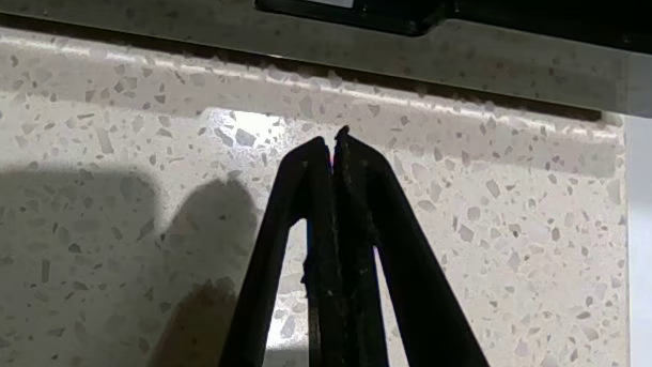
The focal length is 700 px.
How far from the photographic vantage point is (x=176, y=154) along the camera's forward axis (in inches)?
7.60

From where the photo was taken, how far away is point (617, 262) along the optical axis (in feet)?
0.732

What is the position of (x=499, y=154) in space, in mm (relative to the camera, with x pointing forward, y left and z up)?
(220, -53, 9)

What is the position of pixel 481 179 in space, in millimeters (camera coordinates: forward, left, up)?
(216, -47, 1)

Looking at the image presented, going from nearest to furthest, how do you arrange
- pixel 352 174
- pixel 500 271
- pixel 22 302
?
pixel 352 174 → pixel 22 302 → pixel 500 271

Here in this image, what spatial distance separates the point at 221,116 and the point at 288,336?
66 mm

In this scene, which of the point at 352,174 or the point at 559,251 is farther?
the point at 559,251

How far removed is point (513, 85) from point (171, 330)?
11.6cm

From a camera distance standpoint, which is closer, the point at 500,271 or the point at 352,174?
the point at 352,174

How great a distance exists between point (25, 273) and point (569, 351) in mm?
158

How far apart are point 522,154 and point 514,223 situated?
2.2cm

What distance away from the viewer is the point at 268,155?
7.87 inches

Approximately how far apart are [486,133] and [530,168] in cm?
1.8

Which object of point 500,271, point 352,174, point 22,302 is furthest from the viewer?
point 500,271

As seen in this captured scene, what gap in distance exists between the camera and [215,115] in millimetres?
198

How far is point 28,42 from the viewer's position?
18.9 centimetres

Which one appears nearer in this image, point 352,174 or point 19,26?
point 352,174

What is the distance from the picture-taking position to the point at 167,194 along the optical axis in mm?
190

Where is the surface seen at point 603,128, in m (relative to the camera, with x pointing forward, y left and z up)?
(0.231, -0.089, 0.017)

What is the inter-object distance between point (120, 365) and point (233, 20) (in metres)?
0.093

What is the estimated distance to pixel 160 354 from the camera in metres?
0.181

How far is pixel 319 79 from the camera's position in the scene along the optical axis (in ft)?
0.683

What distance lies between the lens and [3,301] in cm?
17.4
